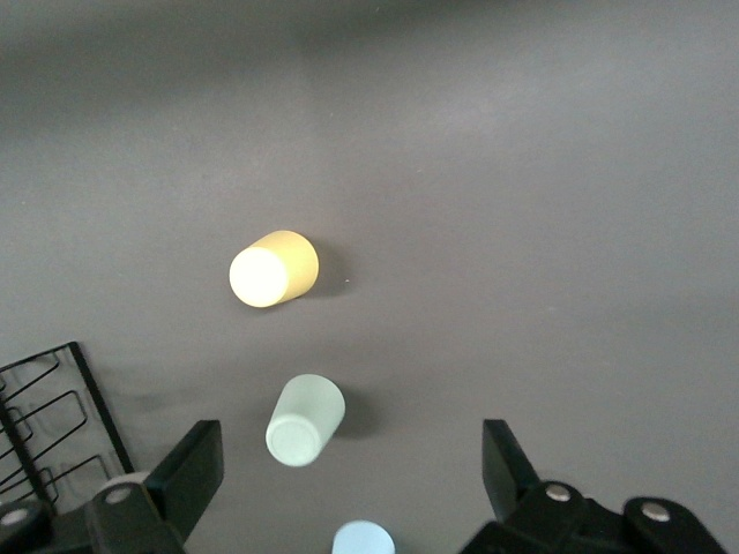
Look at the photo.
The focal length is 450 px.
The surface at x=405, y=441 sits 52.1 centimetres from the camera.
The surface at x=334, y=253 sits 48.8 centimetres from the camera.
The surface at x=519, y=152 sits 45.1 centimetres from the camera.
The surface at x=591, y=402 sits 49.2 centimetres from the camera.
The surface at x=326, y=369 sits 51.3 centimetres from the camera.
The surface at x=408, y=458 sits 52.4 centimetres from the camera.
